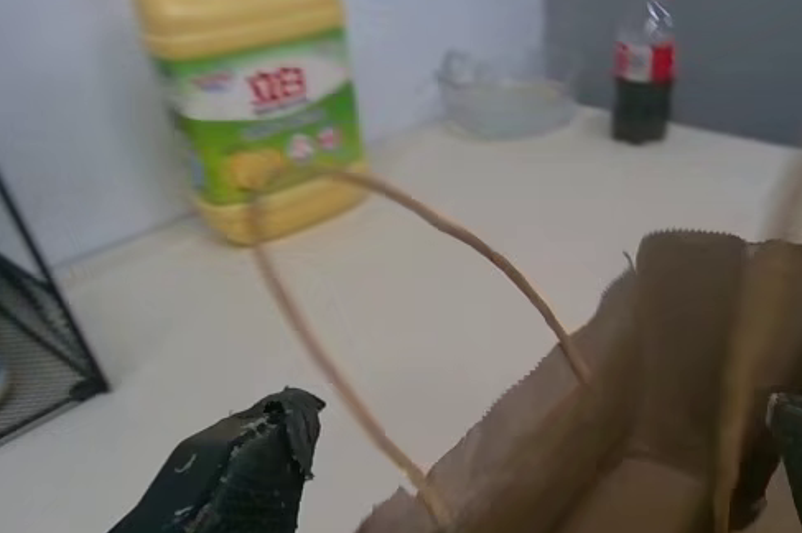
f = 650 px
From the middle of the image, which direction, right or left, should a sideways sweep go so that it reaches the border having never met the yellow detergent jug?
right
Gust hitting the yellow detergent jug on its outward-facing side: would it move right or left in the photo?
right
